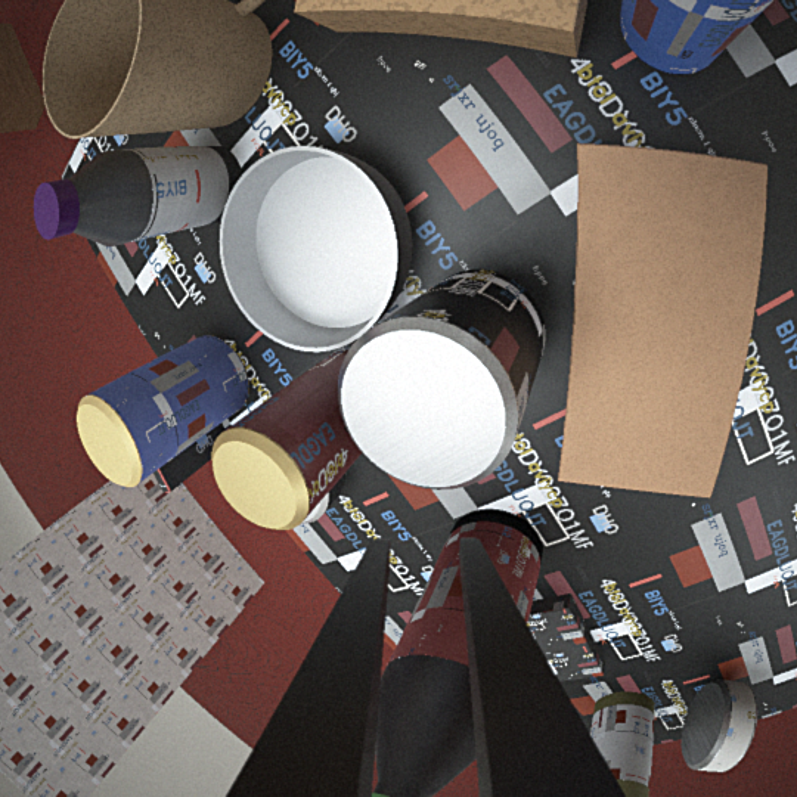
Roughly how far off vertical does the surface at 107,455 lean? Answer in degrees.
About 90 degrees.
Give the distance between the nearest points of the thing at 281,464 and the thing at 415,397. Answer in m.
About 0.013 metres.
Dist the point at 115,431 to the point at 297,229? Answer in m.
About 0.167 metres.
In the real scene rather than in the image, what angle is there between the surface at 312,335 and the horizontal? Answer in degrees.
About 84 degrees.
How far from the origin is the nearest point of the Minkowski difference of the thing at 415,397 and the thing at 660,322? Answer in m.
About 0.015 metres.
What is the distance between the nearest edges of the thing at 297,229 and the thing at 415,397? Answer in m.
About 0.013 metres.
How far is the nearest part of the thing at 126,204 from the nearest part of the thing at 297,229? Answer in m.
About 0.014 metres.
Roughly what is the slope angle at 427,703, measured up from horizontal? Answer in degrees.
About 63 degrees.
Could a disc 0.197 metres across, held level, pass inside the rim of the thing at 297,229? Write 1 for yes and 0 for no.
0
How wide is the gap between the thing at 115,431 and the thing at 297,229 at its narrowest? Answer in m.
About 0.055 metres.
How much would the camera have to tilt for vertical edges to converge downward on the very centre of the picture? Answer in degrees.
About 34 degrees.
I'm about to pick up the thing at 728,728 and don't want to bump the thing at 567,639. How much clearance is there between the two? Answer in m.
About 0.104 metres.
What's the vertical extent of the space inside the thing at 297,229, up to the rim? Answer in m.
About 0.031 metres.
